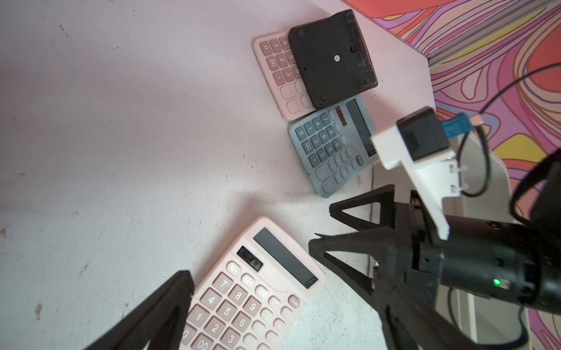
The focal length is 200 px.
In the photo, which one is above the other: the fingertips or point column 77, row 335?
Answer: The fingertips.
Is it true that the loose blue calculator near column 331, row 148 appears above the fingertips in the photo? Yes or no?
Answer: Yes.
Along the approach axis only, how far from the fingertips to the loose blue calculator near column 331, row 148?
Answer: 23.0 centimetres.
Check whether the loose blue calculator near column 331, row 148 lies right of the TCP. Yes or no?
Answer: Yes.
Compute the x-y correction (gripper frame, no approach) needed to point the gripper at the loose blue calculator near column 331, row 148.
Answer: 8.0 centimetres to the right, 2.1 centimetres down.
